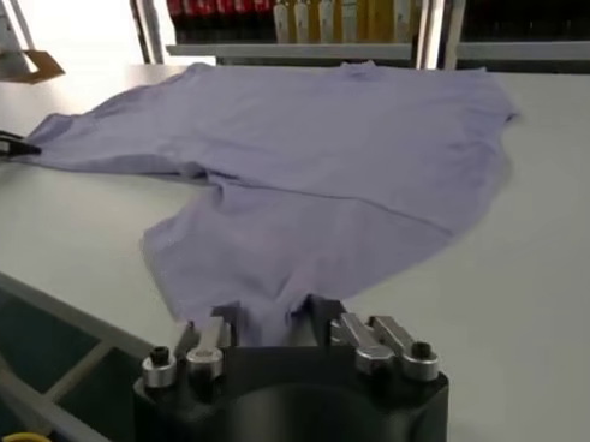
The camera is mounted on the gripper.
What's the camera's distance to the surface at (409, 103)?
509 mm
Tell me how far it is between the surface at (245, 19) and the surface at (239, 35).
57 mm
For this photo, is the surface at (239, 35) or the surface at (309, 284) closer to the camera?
The surface at (309, 284)
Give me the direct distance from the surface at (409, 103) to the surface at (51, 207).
423 mm
